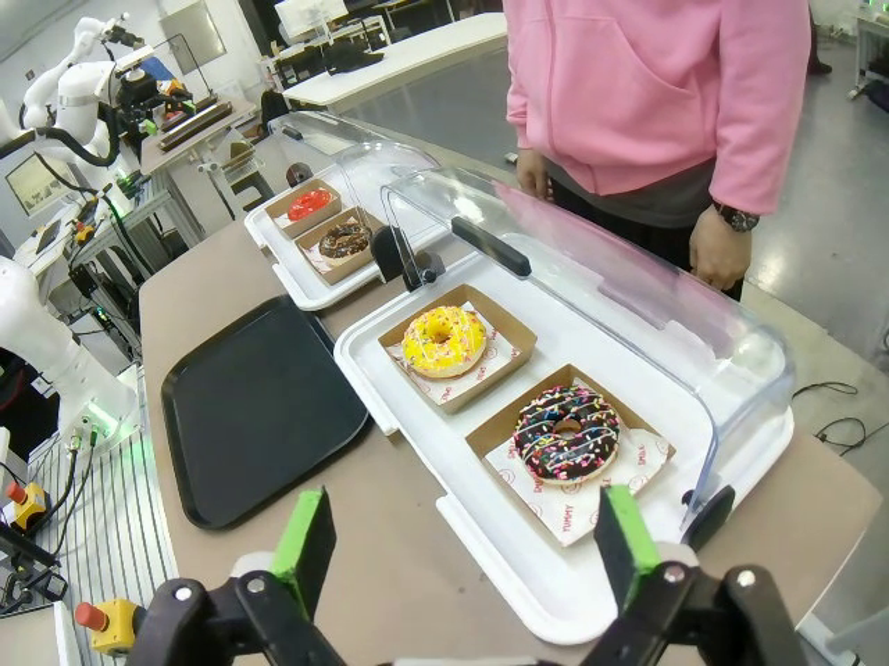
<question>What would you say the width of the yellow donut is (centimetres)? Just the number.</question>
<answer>9.2</answer>
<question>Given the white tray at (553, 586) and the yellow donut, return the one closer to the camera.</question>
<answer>white tray</answer>
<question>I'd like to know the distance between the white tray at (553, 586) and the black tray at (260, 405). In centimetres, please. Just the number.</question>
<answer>42.4</answer>
